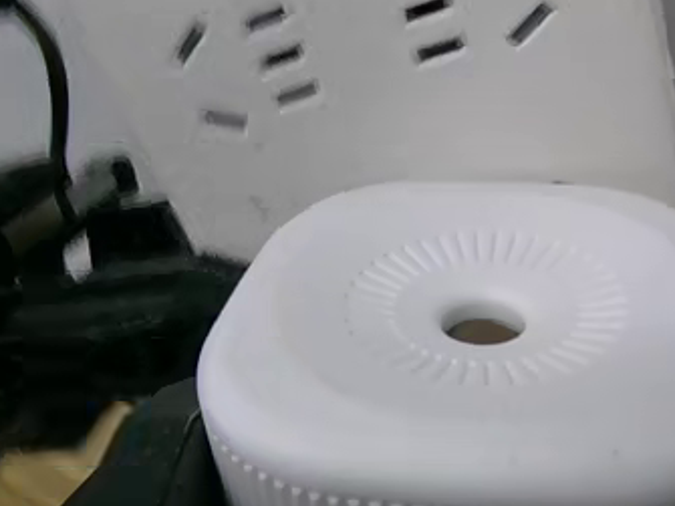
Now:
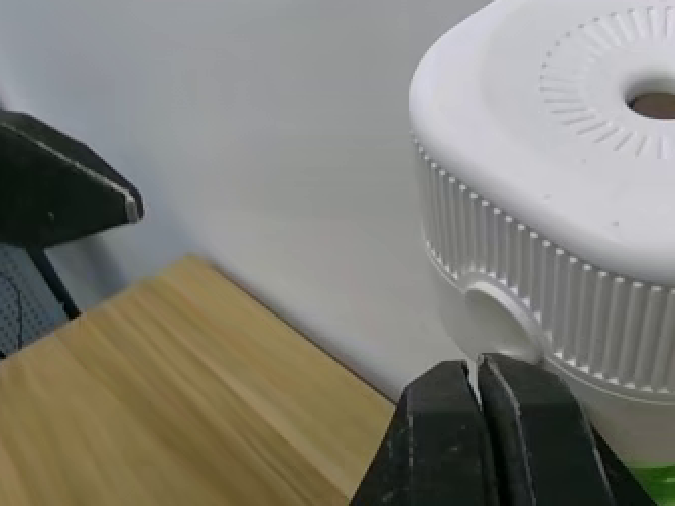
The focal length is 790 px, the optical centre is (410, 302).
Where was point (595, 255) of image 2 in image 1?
moved
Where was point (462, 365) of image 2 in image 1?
on the gripper
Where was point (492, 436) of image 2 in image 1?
on the gripper
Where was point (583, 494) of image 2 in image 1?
on the gripper
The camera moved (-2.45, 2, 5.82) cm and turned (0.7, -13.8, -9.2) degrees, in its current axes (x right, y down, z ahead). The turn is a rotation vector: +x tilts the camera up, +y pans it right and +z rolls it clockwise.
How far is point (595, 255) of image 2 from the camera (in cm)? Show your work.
Same point in image 1: it moved, so can't triangulate
Estimated depth: about 8.1 cm
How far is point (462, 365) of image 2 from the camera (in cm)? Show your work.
Same point in image 1: it moves with the camera, so can't triangulate
Estimated depth: about 9.0 cm
